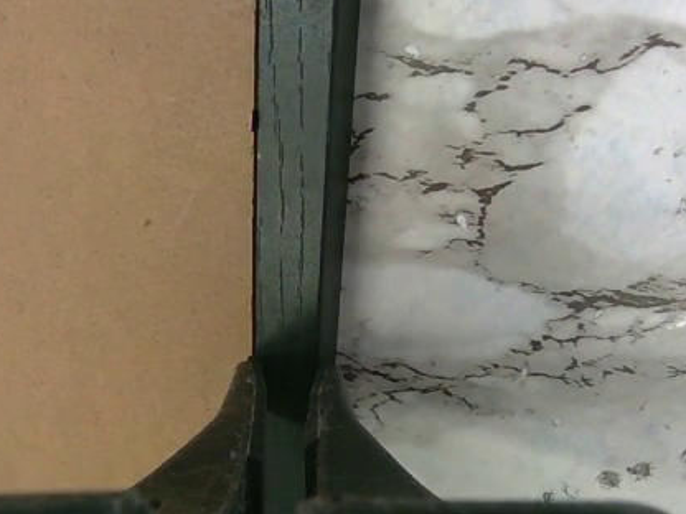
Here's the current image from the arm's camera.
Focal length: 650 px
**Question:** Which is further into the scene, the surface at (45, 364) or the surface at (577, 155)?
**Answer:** The surface at (45, 364).

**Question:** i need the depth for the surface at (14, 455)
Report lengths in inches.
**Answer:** 7.5 inches.

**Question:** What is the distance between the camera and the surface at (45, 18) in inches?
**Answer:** 5.6 inches.

